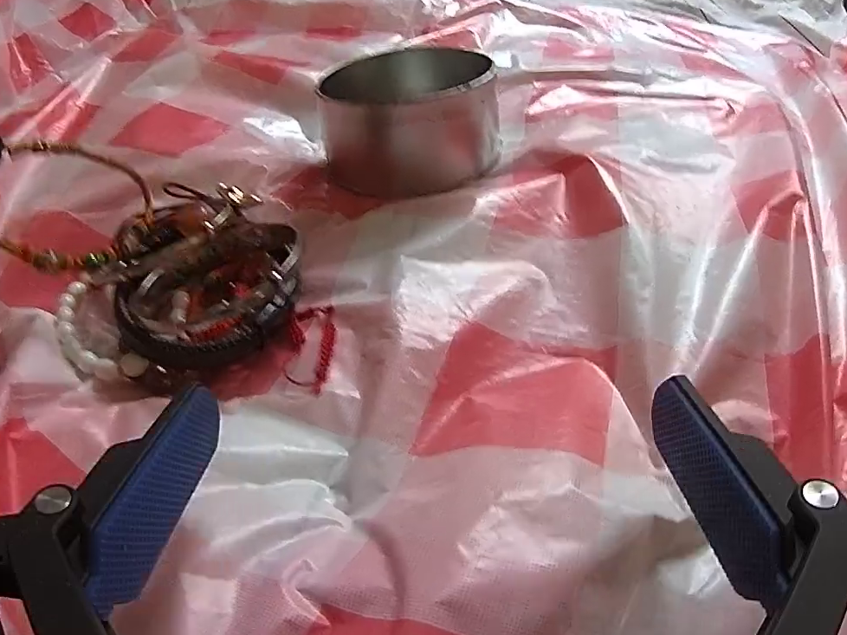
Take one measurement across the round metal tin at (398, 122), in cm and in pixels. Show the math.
Actual size ≈ 9.0 cm
Endpoints: (321, 133), (498, 110)
Size in pixels = √((498 - 321)² + (133 - 110)²) = 178 px
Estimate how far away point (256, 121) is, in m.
0.305
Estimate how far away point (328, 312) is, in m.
0.191
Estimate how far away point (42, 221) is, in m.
0.219
